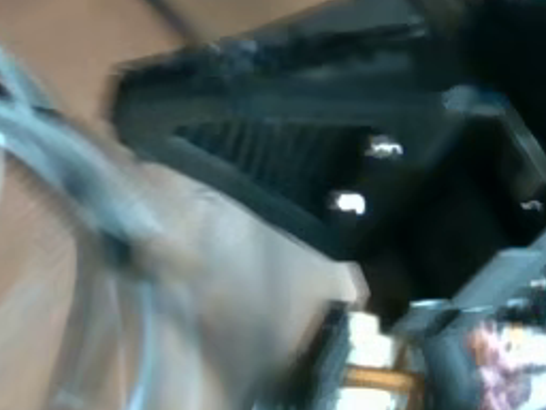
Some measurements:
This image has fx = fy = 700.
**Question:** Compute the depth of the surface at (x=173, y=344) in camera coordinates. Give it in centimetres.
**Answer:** 39.5 cm.

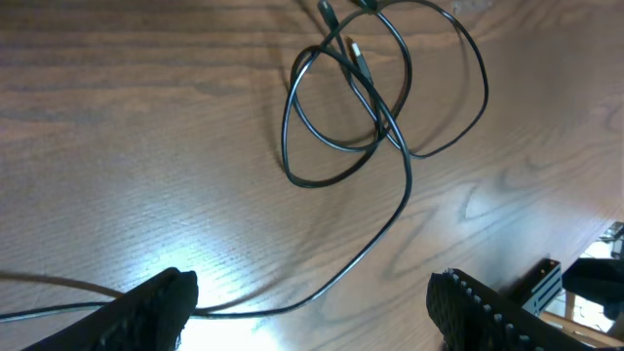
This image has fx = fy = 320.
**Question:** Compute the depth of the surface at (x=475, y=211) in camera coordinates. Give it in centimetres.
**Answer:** 42.9 cm.

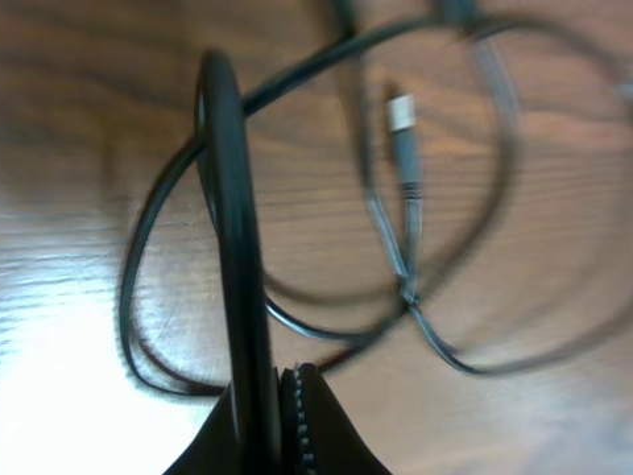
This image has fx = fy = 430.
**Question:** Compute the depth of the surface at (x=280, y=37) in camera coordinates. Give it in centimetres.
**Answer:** 14.8 cm.

